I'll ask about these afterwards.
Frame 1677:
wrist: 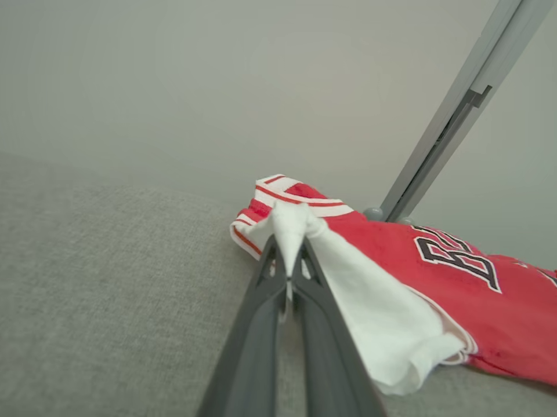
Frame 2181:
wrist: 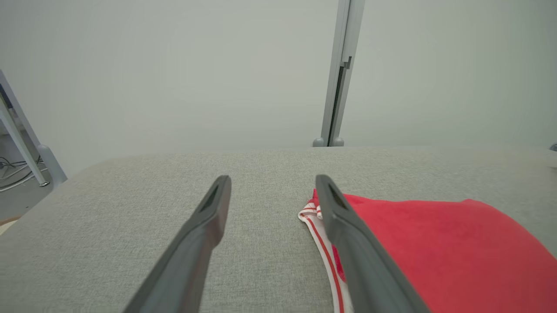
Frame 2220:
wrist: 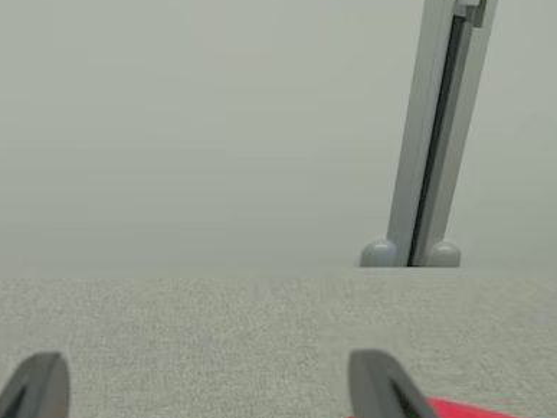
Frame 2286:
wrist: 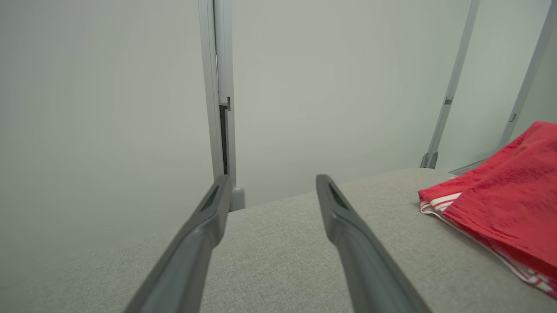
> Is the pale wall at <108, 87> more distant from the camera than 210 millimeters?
yep
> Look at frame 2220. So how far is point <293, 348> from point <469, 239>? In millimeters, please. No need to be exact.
512 millimeters
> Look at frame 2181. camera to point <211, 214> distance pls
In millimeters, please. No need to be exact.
77 millimeters
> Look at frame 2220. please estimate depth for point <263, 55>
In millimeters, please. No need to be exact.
733 millimeters
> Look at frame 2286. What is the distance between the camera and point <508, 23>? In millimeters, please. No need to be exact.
958 millimeters
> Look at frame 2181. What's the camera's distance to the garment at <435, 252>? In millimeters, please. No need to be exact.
173 millimeters
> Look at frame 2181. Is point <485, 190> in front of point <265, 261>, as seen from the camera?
nope
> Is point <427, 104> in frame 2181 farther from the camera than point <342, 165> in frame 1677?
yep
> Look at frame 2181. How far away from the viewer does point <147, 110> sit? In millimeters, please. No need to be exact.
672 millimeters
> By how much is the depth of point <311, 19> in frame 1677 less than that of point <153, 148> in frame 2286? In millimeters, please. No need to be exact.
99 millimeters
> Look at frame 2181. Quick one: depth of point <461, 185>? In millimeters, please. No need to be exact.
315 millimeters
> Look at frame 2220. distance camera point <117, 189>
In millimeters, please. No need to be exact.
768 millimeters
